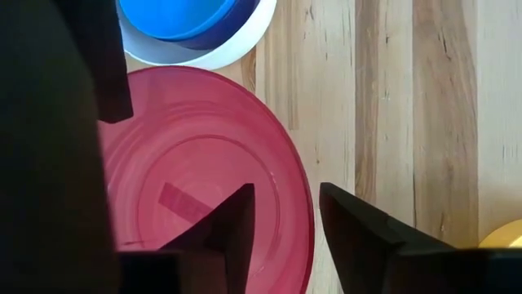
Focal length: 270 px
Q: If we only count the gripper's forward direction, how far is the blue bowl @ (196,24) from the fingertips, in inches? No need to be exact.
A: roughly 5 inches
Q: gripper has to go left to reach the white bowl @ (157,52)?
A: yes
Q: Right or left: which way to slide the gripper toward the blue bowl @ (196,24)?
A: left
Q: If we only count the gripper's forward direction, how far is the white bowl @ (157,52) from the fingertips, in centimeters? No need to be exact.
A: roughly 14 centimeters
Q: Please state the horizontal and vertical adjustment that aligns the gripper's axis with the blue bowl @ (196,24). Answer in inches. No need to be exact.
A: left 3 inches, up 3 inches
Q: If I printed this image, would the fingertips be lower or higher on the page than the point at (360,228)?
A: higher
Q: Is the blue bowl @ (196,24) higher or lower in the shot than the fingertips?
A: higher
